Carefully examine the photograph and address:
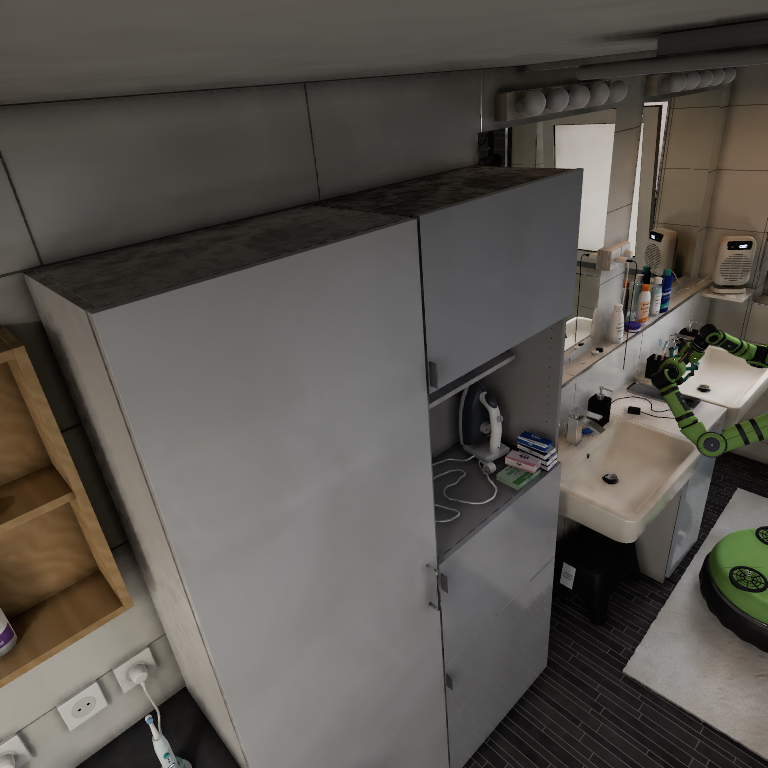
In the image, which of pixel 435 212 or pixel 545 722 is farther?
pixel 545 722

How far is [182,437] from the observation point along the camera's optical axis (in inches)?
33.17

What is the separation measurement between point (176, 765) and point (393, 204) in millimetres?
1303

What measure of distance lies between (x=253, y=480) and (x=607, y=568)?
1.983 meters

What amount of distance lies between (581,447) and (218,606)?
1.677 metres

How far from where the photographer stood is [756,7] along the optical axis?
1.471 ft

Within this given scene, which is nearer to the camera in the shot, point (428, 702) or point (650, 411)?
point (428, 702)

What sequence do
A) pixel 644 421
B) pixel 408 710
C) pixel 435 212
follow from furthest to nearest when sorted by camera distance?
pixel 644 421 > pixel 408 710 > pixel 435 212

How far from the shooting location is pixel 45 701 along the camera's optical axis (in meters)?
1.185

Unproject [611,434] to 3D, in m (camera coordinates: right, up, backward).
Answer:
(0.972, -0.216, -2.379)

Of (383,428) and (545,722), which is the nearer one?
(383,428)

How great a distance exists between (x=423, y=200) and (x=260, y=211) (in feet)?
1.156

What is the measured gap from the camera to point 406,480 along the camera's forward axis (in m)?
1.262

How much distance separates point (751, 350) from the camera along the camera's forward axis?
235.7cm

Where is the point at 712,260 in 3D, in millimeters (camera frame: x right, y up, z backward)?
(1832, 689, -3106)

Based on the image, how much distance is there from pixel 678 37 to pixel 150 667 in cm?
156.7

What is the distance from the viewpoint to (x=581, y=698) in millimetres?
2166

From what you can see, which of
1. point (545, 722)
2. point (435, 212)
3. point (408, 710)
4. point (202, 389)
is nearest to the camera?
point (202, 389)

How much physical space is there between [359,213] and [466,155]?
62.0 centimetres

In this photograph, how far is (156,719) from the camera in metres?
1.365

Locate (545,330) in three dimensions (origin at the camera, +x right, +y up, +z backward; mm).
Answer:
(477, 158, -1646)

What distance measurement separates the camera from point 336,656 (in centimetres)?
127.1

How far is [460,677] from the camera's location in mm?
1754
